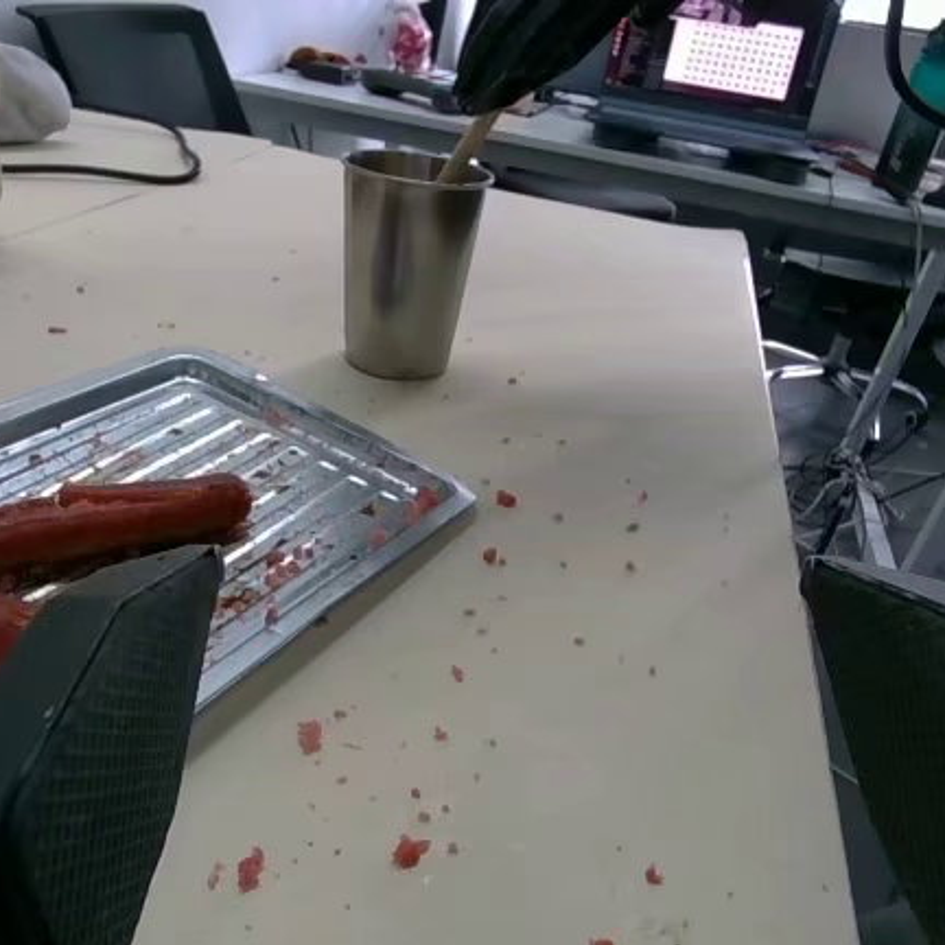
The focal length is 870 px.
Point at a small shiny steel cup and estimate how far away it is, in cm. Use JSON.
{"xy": [407, 224], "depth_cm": 34.8}
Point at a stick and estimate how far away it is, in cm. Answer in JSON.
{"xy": [482, 125], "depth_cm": 35.5}
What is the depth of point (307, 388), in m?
0.369
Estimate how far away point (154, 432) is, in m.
0.301
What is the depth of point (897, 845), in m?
0.081
